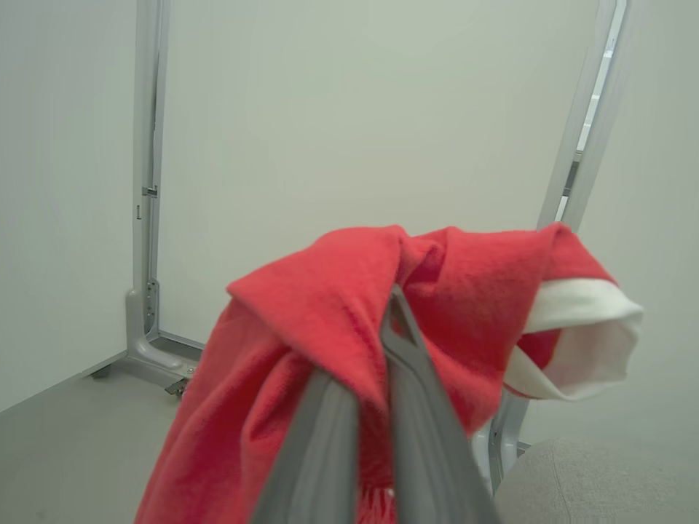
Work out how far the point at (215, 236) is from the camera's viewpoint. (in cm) 97.4 cm.
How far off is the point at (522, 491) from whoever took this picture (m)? 0.452 m.
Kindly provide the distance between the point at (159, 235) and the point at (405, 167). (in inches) 28.0 in.
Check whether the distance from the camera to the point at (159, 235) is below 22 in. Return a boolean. False
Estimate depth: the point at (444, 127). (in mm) 767 mm.
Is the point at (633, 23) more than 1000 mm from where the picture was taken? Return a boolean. False
